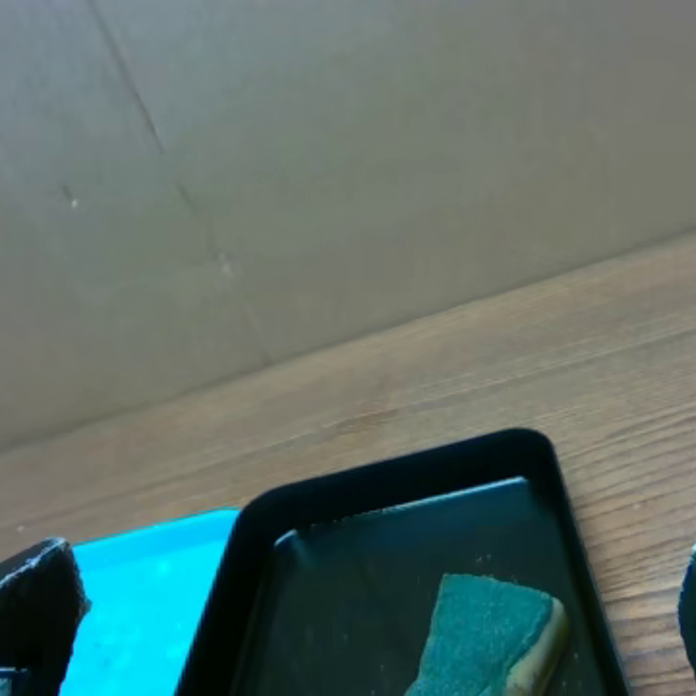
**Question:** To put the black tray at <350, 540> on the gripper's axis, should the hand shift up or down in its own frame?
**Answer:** down

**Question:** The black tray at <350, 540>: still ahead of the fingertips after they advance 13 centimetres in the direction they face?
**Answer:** yes

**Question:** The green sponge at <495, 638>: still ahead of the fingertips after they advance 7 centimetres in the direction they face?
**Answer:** yes

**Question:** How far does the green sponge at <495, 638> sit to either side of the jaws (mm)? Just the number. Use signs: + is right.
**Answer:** 47

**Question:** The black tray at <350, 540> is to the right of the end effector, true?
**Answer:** no

